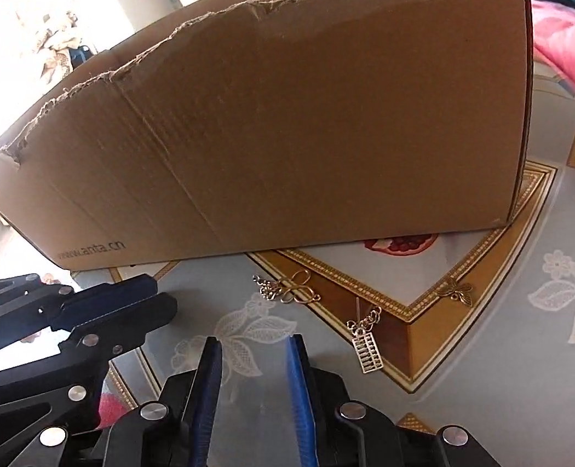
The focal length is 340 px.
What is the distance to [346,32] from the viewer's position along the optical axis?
0.08 metres

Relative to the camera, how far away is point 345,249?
0.15 meters

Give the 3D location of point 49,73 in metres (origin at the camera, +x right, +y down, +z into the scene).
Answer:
(-1.382, -1.014, 1.482)

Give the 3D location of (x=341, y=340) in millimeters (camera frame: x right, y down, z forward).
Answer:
(22, 41, 126)

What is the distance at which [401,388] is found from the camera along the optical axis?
0.11 meters

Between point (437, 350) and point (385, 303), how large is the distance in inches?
1.17

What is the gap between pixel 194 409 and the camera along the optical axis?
0.241 feet

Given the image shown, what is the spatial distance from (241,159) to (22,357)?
21.5cm

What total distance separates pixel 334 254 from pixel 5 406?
0.494 feet

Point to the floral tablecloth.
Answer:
(547, 372)

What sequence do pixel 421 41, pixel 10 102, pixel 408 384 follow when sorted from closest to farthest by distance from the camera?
1. pixel 421 41
2. pixel 408 384
3. pixel 10 102

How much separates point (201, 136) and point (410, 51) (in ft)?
0.25

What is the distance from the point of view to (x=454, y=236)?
0.462ft

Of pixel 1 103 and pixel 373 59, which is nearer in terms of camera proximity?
pixel 373 59

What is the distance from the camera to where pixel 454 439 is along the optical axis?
63 millimetres

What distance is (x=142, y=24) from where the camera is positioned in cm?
152.7

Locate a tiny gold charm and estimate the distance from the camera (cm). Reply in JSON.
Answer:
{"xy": [457, 293], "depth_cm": 12.2}

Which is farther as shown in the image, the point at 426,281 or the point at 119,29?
the point at 119,29

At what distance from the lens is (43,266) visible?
0.798 ft
